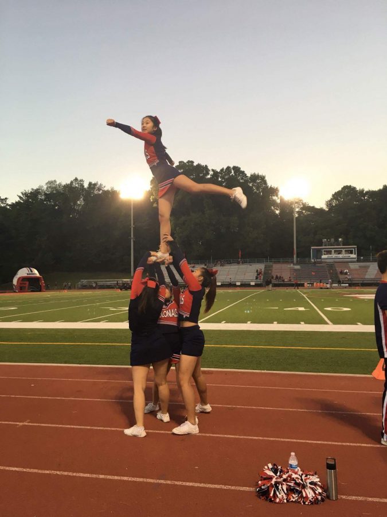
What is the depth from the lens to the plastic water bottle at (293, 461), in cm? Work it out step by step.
Edges: (293, 452), (293, 470)
Actual size across the line of sight ~ 17.4 cm
Apparent size = 470 - 452 = 18 px
Focal length ~ 410 px
Depth = focal length * actual size / apparent size = 410 * 17.4 / 18 = 396.3 cm
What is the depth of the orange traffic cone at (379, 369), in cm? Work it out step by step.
Edges: (380, 359), (379, 380)
Actual size across the line of sight ~ 26.6 cm
Apparent size = sqrt((380 - 379)**2 + (380 - 359)**2) = 21 px
Depth = focal length * actual size / apparent size = 410 * 26.6 / 21 = 519.3 cm
